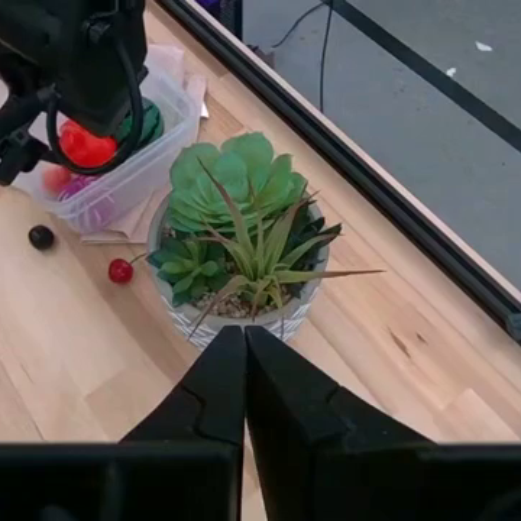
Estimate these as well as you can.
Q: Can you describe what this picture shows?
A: A gripper points toward a pot of succulents on a wooden tabletop, with a clear plastic container of colourful items, a small red cherry-like object and a dark round object nearby, and another piece of black robotic equipment at the upper left.
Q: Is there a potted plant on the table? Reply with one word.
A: Yes
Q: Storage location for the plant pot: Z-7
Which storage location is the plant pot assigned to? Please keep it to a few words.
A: Z-7
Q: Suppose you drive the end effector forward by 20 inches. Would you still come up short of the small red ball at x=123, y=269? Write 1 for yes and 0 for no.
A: 0
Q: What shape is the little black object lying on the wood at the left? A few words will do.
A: Round, like a ball
